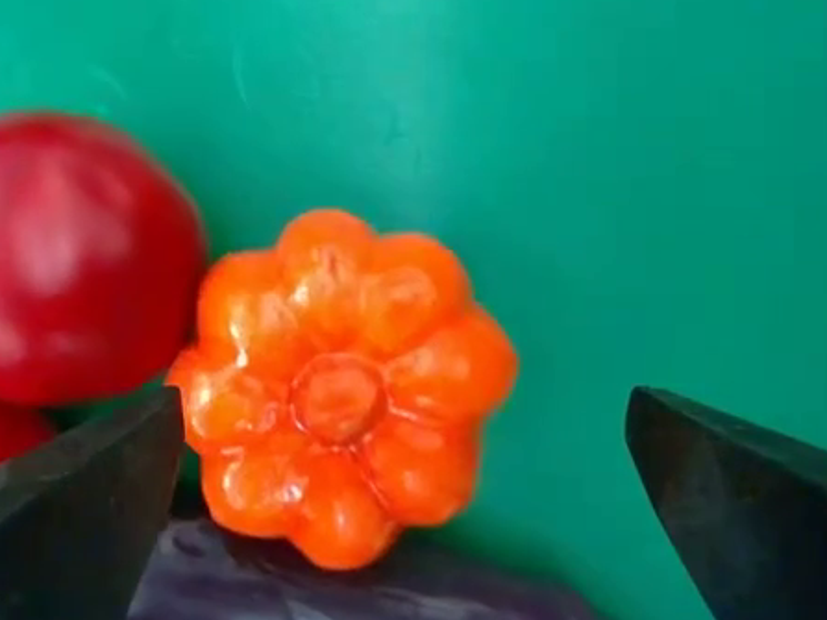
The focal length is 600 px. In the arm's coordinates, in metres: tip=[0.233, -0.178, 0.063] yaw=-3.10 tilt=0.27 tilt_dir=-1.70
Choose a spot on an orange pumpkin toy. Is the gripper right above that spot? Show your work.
Orange pumpkin toy: pixel (343, 376)
Spot straight below the gripper: (396, 385)
Gap right in the image ≈ -0.012 m
Gap up in the image ≈ 0.002 m
Image right, in the arm's axes = (cos(yaw), sin(yaw)) = (cos(-3.10), sin(-3.10)) = (-0.999, -0.042)
Image up, in the arm's axes = (-sin(yaw), cos(yaw)) = (0.042, -0.999)
Move = gap right × image right + gap up × image up = -0.012 × (-0.999, -0.042) + 0.002 × (0.042, -0.999) = (0.012, -0.001) m
Target = tip + move = (0.233, -0.178) + (0.012, -0.001) = (0.245, -0.179) m
Length of the move = √(0.012² + (-0.001)²) = 0.012 m
Lined up (within 0.02 m)? 0.012 < 0.02, so yes
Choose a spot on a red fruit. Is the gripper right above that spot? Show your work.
Red fruit: pixel (43, 248)
Spot straight below the gripper: (396, 385)
Gap right in the image ≈ -0.073 m
Gap up in the image ≈ 0.030 m
Image right, in the arm's axes = (cos(yaw), sin(yaw)) = (cos(-3.10), sin(-3.10)) = (-0.999, -0.042)
Image up, in the arm's axes = (-sin(yaw), cos(yaw)) = (0.042, -0.999)
Move = gap right × image right + gap up × image up = -0.073 × (-0.999, -0.042) + 0.030 × (0.042, -0.999) = (0.074, -0.027) m
Target = tip + move = (0.233, -0.178) + (0.074, -0.027) = (0.307, -0.205) m
Length of the move = √(0.074² + (-0.027)²) = 0.079 m
Lined up (within 0.02 m)? 0.079 ≥ 0.02, so no
